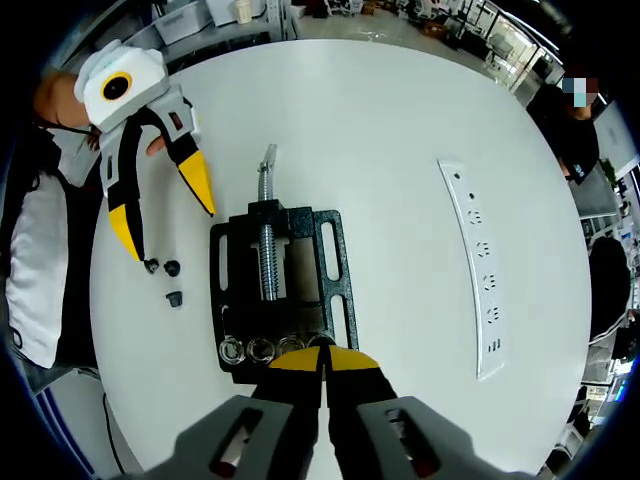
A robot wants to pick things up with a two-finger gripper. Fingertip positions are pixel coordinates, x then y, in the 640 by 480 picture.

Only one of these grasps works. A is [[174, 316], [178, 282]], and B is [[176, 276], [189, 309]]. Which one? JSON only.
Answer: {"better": "A", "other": "slips"}

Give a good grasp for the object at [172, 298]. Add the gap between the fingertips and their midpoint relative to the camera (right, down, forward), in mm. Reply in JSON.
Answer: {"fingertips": [[167, 288], [187, 307]], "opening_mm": 36, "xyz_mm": [-159, 55, 187]}

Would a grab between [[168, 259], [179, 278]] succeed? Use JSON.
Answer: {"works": true}

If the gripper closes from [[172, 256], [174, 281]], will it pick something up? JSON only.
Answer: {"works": false, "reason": "slips"}

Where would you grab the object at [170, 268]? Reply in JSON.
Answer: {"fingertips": [[167, 256], [179, 282]]}

